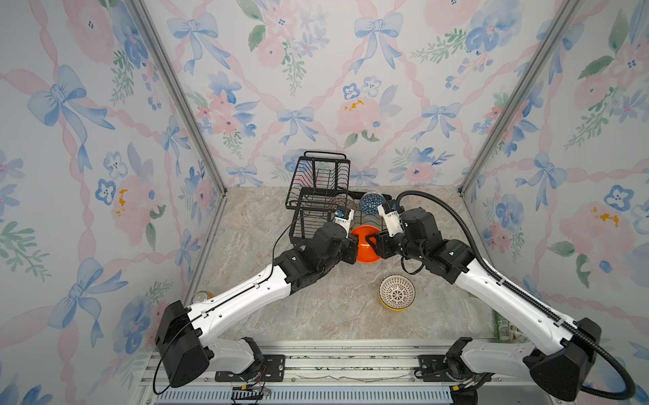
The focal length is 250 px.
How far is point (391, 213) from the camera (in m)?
0.65
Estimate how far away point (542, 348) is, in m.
0.42
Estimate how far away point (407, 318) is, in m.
0.85
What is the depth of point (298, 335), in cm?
81.3
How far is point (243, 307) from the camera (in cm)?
45.0
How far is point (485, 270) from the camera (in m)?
0.49
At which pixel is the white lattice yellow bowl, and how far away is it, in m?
(396, 292), 0.868 m
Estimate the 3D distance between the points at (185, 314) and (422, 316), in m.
0.73
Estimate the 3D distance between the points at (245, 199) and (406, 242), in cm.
83.2
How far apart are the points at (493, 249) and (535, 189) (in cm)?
31.9
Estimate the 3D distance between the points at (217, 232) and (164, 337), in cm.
70.3
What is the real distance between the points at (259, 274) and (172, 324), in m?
0.16
